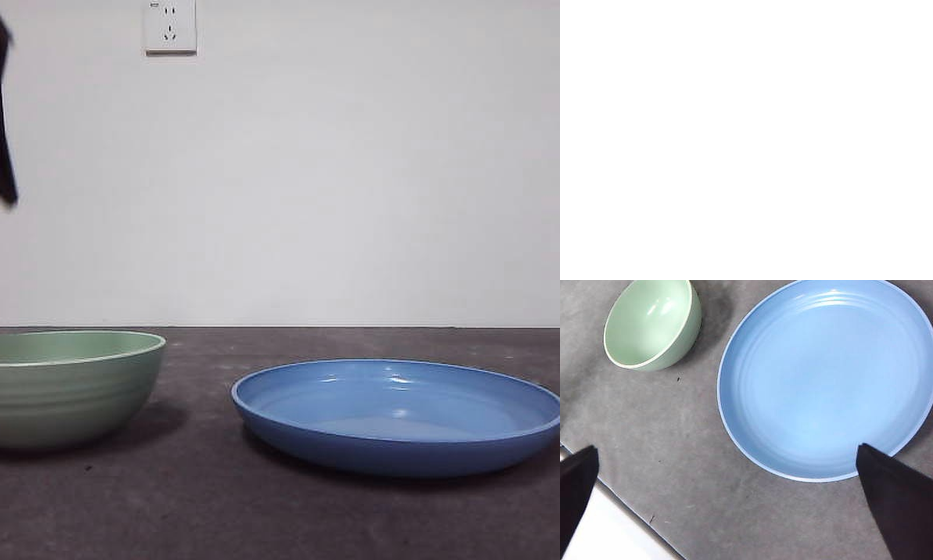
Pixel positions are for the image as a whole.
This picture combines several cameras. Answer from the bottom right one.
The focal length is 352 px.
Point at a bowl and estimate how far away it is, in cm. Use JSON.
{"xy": [652, 317], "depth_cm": 48.6}
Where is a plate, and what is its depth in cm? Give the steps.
Position in the image: (830, 375)
Endpoints: (726, 429), (930, 323)
Size in pixels = sqrt((930 - 726)^2 + (429 - 323)^2) = 230 px
Actual size ≈ 19.7 cm
Depth = focal length * actual size / size in pixels = 352 * 19.7 / 230 = 30.1 cm
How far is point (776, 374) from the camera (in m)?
0.355
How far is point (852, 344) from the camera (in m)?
0.332
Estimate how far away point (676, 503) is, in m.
0.368
